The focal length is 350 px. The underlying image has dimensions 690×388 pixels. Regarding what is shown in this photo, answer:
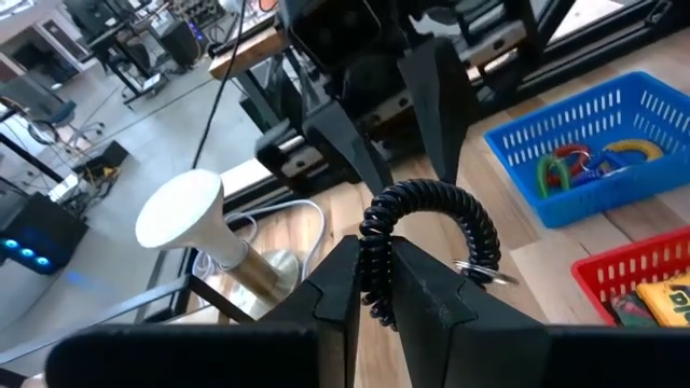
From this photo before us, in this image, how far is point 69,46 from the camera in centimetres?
437.4

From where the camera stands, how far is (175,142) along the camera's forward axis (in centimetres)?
355.2

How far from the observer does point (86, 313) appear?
7.130ft

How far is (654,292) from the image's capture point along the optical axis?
0.731 feet

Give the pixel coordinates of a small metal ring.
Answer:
(481,274)

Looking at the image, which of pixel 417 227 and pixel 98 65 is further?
pixel 98 65

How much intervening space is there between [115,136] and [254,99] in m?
4.307

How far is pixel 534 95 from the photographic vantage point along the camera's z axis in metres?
0.449

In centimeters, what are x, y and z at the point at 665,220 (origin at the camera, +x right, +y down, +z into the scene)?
(26.4, 2.0, 28.6)

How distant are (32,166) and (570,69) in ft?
15.497

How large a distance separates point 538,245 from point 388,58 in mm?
229

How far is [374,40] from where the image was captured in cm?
20.7

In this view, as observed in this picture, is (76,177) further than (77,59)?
No

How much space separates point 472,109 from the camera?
0.200m

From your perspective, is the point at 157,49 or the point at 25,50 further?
the point at 157,49

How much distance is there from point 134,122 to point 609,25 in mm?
5540

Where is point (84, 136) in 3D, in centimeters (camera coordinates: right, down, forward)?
(-334.3, -76.9, 440.0)

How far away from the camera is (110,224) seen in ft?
9.576
